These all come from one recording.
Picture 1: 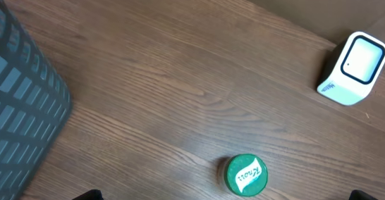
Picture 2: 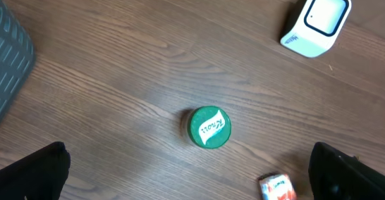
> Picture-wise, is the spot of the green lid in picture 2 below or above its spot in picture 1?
above
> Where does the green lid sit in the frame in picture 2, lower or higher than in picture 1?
higher
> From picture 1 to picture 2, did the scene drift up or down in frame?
up
